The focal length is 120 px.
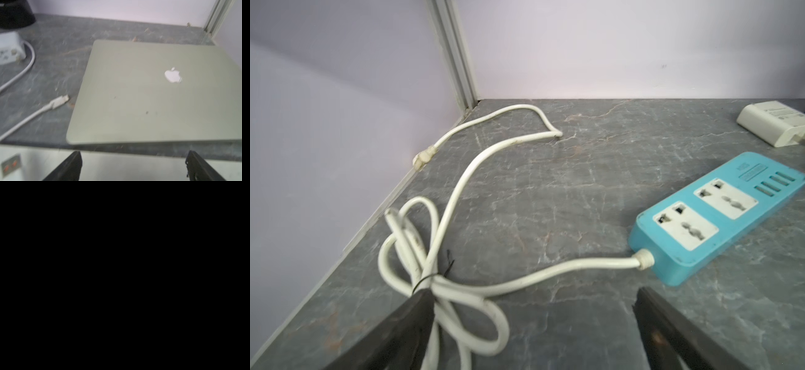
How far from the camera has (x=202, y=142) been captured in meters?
0.147

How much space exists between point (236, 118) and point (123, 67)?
0.179m

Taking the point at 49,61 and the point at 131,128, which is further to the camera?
the point at 49,61

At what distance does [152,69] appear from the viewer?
8.40 inches

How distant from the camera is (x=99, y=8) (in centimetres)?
39.9

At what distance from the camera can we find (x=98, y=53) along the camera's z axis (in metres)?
0.244

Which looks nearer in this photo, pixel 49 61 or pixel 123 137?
pixel 123 137

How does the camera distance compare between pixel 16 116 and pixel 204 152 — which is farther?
pixel 16 116

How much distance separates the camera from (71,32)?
0.321 meters

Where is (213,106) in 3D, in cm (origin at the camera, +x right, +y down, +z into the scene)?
(13.0, 2.1, 16.2)

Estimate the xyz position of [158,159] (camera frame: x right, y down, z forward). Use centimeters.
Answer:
(3.9, 6.5, 12.2)

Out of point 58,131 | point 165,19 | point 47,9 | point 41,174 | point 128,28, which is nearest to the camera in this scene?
point 41,174

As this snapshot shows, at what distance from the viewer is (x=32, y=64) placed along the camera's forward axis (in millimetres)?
240

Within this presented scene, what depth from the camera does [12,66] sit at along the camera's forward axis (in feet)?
0.776

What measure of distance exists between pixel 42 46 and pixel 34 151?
0.693 ft

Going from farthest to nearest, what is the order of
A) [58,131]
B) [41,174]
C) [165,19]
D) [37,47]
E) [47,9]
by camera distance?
[47,9], [165,19], [37,47], [58,131], [41,174]

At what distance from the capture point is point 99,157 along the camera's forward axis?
12.7 cm

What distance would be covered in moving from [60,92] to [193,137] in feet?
0.632

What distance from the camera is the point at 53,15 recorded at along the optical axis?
38.8 cm

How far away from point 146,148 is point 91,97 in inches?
3.79

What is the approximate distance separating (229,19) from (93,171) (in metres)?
0.493

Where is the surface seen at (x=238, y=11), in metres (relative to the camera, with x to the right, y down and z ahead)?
(0.335, -0.210, 0.319)

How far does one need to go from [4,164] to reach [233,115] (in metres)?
0.269
